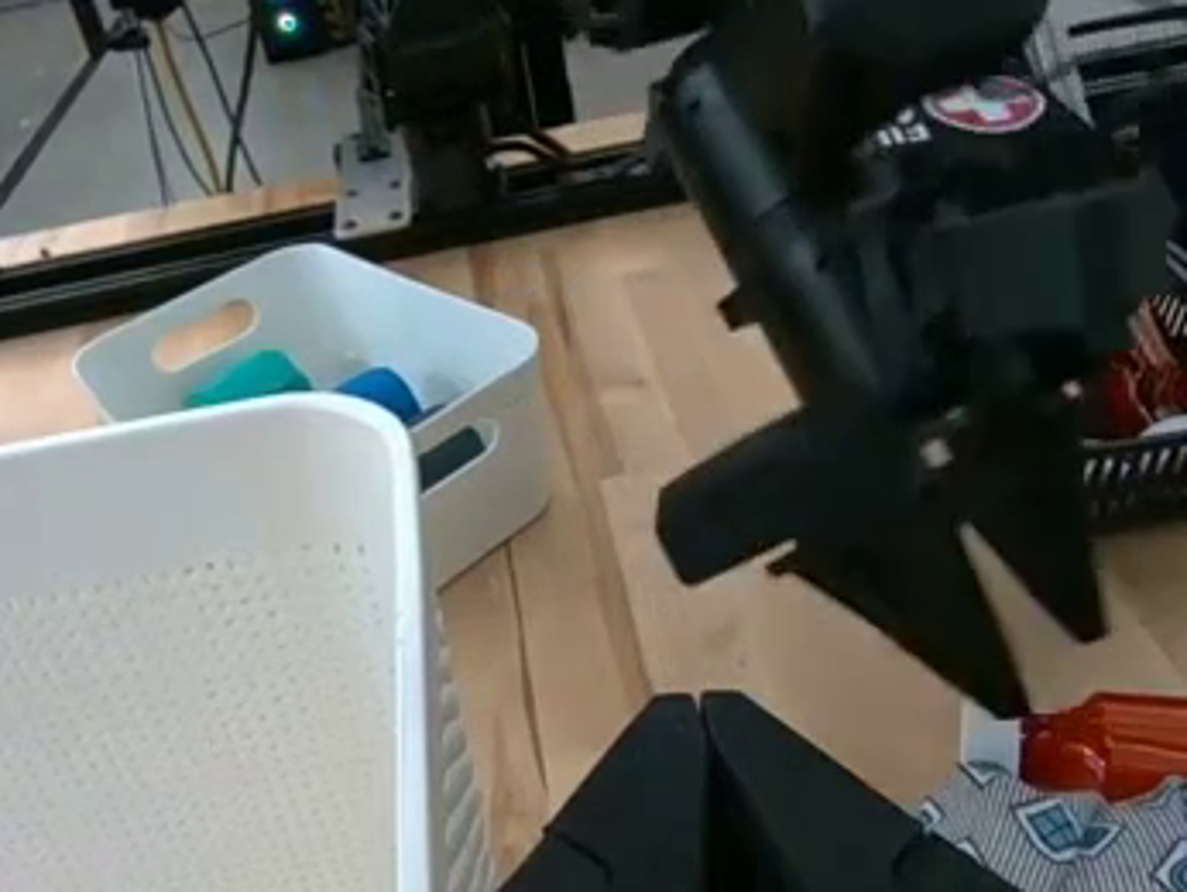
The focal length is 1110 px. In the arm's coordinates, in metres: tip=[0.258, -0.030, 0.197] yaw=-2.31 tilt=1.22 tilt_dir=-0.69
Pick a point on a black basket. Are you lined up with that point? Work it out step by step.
Black basket: at (1181, 475)
Where the gripper would land if it went straight down: below the picture
Offset right in the picture: about 0.190 m
Offset up in the picture: about 0.272 m
Picture right, in the arm's axes = (cos(yaw), sin(yaw)) = (cos(-2.31), sin(-2.31)) = (-0.674, -0.739)
Picture up, in the arm's axes = (-sin(yaw), cos(yaw)) = (0.739, -0.674)
Move = offset right * picture right + offset up * picture up = 0.190 * (-0.674, -0.739) + 0.272 * (0.739, -0.674) = (0.073, -0.324) m
New position = tip + move = (0.258, -0.030) + (0.073, -0.324) = (0.331, -0.354) m
Length of the move = sqrt(0.073^2 + (-0.324)^2) = 0.332 m
Lined up (within 0.02 m)? 0.332 >= 0.02, so no
